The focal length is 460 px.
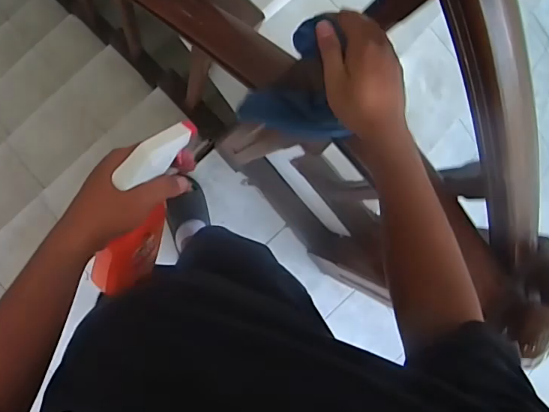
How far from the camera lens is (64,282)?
396mm

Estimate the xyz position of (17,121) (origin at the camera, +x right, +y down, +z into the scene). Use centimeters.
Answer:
(-106.6, -35.6, 169.7)

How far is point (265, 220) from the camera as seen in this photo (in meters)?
1.461

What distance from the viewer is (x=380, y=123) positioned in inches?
17.02

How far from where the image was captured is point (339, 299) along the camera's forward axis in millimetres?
1487

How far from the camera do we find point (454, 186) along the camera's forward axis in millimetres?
654

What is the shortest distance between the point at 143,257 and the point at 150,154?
14.7cm

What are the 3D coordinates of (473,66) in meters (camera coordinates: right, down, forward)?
(0.218, -0.136, 0.439)

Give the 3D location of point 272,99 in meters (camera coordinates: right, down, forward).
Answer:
(0.000, -0.135, 0.586)

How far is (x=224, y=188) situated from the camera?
1.414m

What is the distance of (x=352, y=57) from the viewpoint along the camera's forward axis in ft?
1.453

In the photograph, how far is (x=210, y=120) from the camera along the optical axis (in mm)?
1556

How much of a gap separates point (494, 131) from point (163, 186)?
14.98 inches

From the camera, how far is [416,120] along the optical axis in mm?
1333
